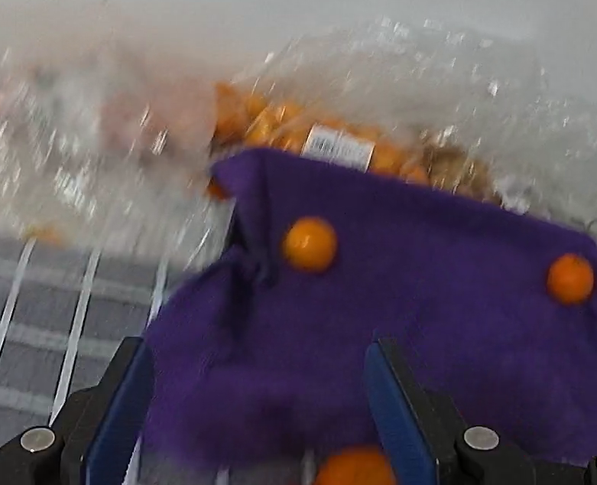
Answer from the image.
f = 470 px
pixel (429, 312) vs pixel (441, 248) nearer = pixel (429, 312)
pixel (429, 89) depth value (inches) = 16.8
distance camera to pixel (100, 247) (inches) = 10.7
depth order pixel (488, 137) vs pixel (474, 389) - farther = pixel (488, 137)
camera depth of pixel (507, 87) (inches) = 17.1
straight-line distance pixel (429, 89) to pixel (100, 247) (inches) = 13.0
